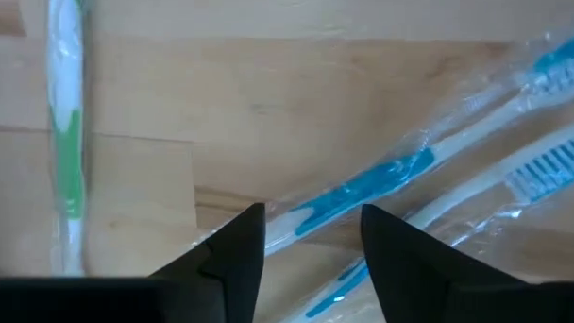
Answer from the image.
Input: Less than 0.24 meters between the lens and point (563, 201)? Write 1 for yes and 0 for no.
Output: 1
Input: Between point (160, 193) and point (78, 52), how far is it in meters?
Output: about 0.071 meters
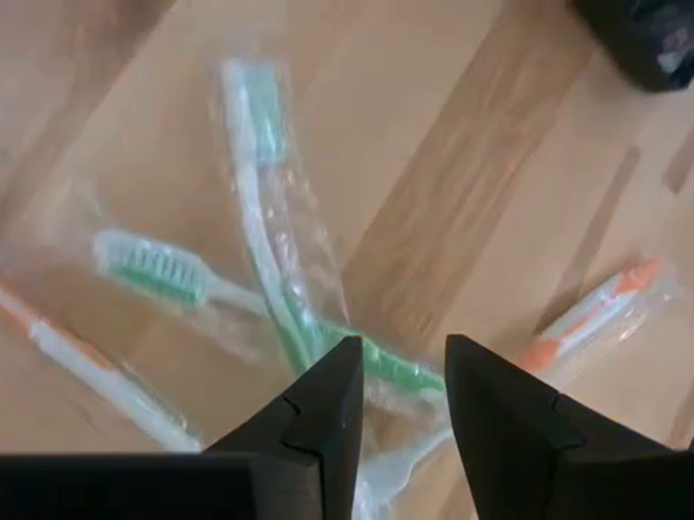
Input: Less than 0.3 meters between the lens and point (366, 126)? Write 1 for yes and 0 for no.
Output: 1
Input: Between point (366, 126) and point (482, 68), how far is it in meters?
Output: about 0.056 meters
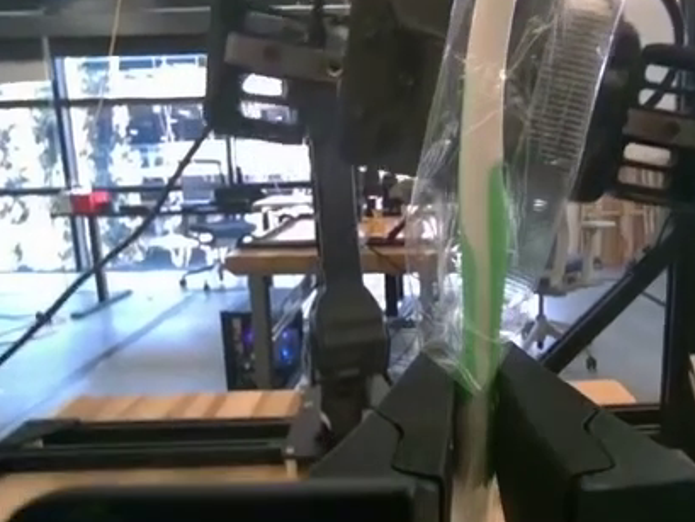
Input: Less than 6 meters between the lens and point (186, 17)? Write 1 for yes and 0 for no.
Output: 1
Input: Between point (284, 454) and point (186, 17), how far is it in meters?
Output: about 4.305 meters
